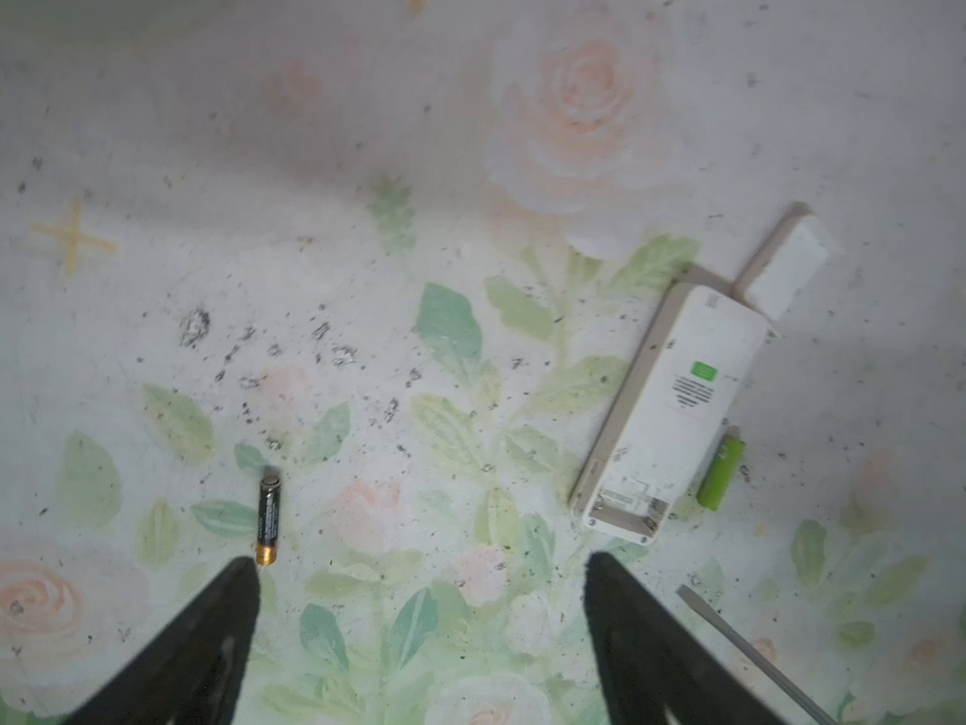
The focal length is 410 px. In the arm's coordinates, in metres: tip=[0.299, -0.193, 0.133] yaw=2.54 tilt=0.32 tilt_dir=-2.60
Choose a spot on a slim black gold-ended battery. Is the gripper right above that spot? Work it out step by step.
Slim black gold-ended battery: at (268, 520)
Going straight down, the gripper lands at: (388, 410)
Offset right in the picture ≈ -0.063 m
Offset up in the picture ≈ -0.052 m
Picture right, in the arm's axes = (cos(yaw), sin(yaw)) = (cos(2.54), sin(2.54)) = (-0.824, 0.566)
Picture up, in the arm's axes = (-sin(yaw), cos(yaw)) = (-0.566, -0.824)
Move = offset right · picture right + offset up · picture up = -0.063 · (-0.824, 0.566) + (-0.052) · (-0.566, -0.824) = (0.081, 0.007) m
Target = tip + move = (0.299, -0.193) + (0.081, 0.007) = (0.380, -0.186) m
Length of the move = √(0.081² + 0.007²) = 0.081 m
Lined up (within 0.02 m)? 0.081 ≥ 0.02, so no
